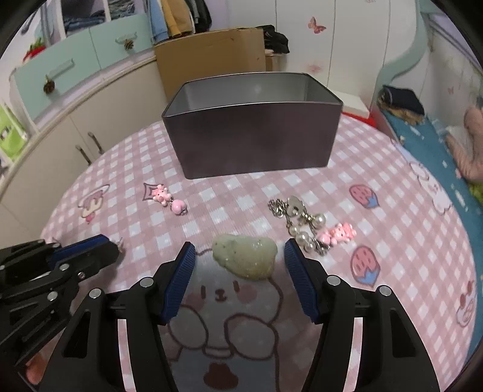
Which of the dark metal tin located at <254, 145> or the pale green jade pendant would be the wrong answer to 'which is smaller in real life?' The dark metal tin.
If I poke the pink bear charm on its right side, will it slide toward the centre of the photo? No.
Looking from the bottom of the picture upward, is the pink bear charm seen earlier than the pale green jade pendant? No.
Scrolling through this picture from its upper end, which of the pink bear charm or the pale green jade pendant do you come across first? The pink bear charm.
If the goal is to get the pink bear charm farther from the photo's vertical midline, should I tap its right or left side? Right.
